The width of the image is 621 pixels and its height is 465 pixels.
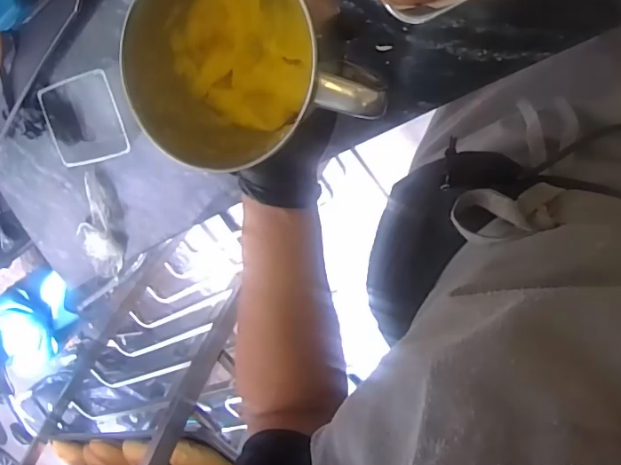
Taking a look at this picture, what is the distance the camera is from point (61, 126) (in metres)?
0.69

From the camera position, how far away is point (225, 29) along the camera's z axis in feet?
1.14

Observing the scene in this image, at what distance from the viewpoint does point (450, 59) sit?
47.8cm

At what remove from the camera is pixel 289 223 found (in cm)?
42.6

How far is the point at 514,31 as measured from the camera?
0.43 metres

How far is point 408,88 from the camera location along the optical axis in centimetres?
50.9

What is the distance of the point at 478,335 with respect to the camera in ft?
0.81

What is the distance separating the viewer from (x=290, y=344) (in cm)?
45.1
